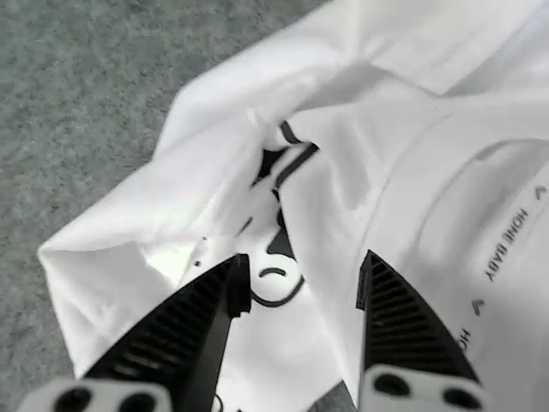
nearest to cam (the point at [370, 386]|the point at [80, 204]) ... the point at [370, 386]
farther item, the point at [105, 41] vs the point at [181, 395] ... the point at [105, 41]
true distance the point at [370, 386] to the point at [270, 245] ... 8.5cm
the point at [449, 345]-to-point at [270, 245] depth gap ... 6.9cm
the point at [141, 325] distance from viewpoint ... 9.4cm
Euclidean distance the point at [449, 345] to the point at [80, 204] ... 16.5cm
